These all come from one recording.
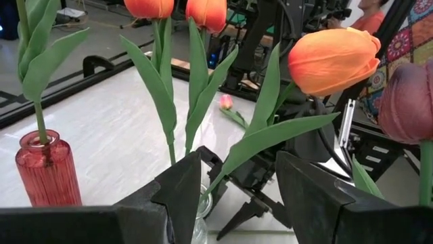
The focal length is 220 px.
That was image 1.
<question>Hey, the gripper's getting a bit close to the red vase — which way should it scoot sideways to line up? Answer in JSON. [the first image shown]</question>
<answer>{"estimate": "left"}</answer>
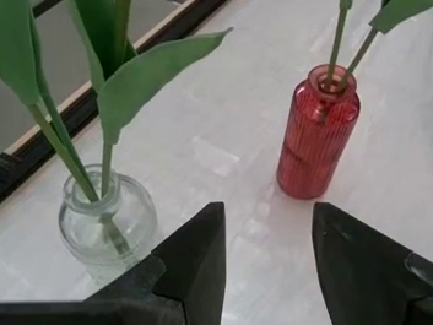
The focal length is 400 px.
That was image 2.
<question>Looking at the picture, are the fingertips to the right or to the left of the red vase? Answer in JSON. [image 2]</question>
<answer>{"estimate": "left"}</answer>
